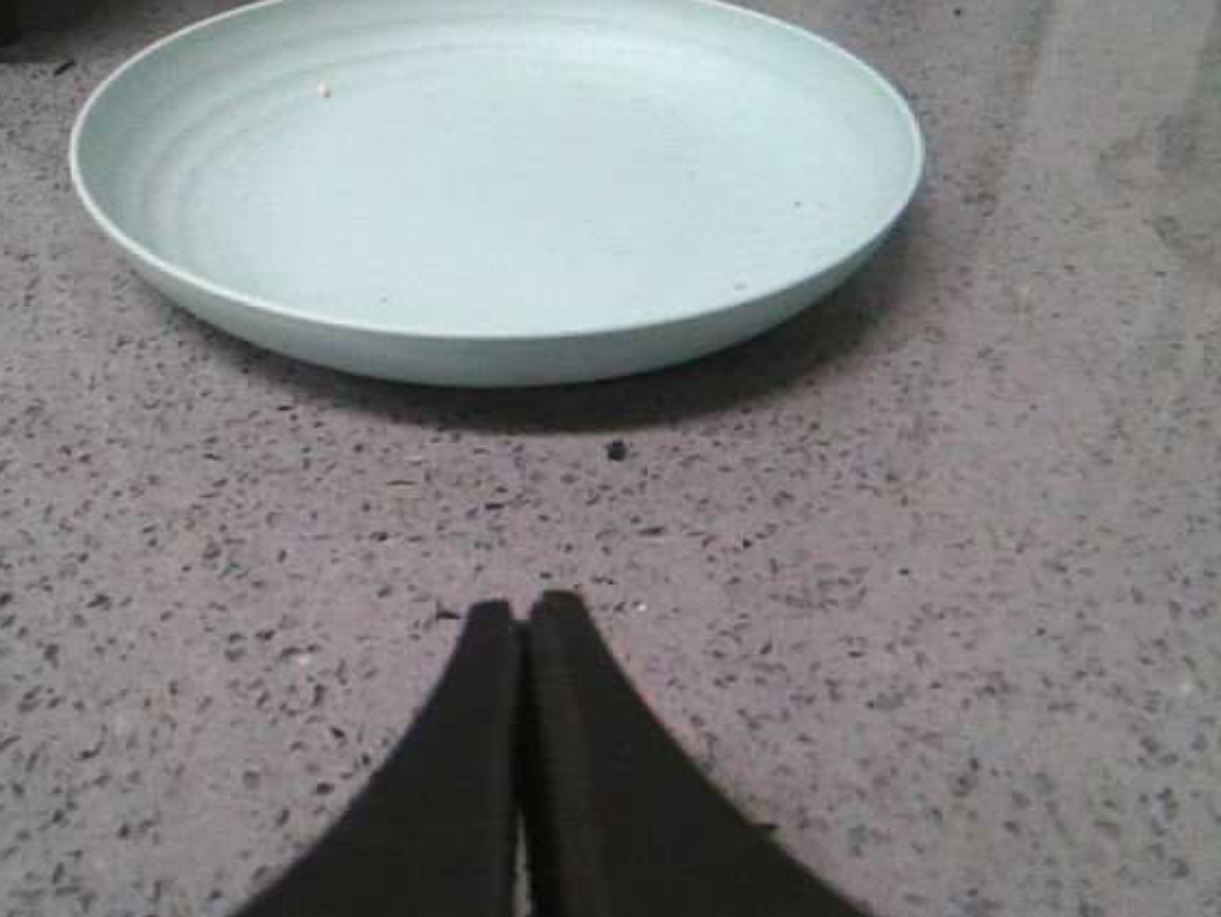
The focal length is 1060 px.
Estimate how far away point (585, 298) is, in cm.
24.2
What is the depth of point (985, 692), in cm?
16.3
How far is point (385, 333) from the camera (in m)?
0.188
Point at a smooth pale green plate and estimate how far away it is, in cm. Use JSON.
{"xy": [450, 181], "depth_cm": 28.4}
